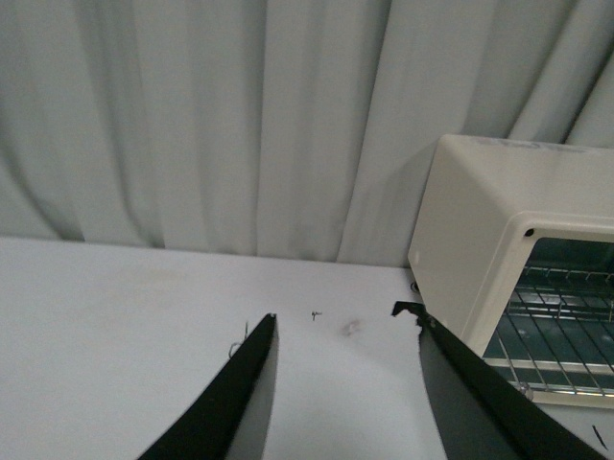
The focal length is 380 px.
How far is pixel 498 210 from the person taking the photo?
0.962 feet

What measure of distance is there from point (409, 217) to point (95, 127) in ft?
1.301

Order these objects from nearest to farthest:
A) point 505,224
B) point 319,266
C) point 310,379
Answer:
point 505,224
point 310,379
point 319,266

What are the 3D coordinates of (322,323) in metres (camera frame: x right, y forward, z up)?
(0.019, 0.452, -0.104)

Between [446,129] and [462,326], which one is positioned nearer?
[462,326]

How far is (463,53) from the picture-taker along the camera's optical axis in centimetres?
39.0

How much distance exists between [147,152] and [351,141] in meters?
0.248

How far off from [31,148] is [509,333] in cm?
59.9

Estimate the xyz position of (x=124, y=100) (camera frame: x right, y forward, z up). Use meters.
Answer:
(-0.209, 0.435, 0.155)

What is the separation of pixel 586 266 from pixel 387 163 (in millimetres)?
286

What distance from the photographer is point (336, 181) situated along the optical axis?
476mm

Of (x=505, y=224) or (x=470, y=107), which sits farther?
(x=470, y=107)

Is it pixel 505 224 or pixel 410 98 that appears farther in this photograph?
pixel 410 98

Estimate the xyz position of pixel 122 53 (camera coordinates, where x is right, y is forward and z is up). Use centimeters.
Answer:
(-19.8, 40.8, 19.6)

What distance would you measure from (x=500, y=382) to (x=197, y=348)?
379 mm

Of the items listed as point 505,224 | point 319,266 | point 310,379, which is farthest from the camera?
point 319,266

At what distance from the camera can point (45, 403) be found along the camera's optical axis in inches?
13.36

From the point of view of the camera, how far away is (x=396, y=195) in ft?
1.585

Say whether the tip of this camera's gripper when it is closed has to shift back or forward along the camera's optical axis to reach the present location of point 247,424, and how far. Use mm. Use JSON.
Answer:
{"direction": "back", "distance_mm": 33}

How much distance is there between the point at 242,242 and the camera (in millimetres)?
538

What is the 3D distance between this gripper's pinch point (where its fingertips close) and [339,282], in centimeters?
42.0

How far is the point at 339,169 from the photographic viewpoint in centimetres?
46.7

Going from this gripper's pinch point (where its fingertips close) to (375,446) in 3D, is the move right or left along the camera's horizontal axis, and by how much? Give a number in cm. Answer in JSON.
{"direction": "right", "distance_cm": 5.1}

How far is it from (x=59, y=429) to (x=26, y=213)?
325 millimetres

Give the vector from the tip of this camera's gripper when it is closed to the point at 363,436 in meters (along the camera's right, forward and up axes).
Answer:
(0.041, 0.234, -0.156)

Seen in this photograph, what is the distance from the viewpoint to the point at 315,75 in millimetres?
404

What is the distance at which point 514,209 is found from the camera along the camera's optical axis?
27.8cm
